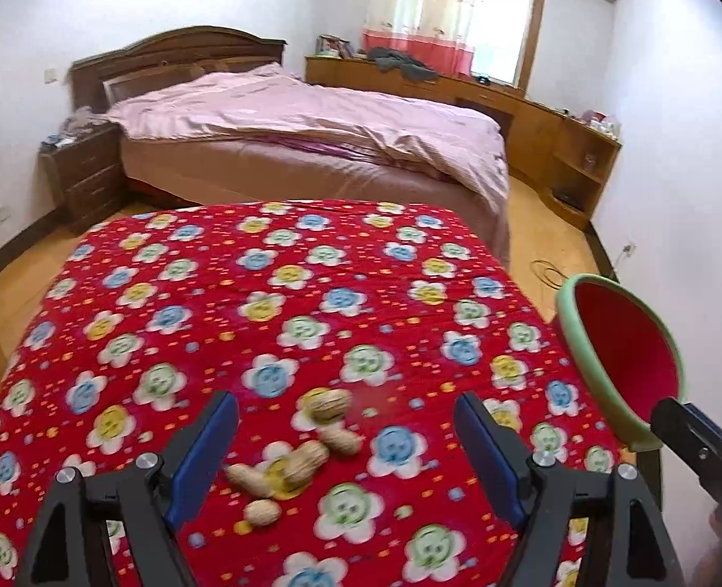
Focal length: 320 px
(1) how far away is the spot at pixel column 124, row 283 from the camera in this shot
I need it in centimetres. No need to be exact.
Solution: Maybe 27 centimetres.
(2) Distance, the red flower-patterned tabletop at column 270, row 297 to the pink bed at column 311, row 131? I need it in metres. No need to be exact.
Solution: It comes to 0.89 metres.
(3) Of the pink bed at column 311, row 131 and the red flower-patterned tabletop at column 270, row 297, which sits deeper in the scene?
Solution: The pink bed is more distant.
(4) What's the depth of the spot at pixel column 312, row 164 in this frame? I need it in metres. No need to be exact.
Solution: It's 0.96 metres away.
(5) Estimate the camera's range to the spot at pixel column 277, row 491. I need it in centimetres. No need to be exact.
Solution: 16 centimetres, roughly.
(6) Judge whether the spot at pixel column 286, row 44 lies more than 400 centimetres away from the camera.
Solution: no
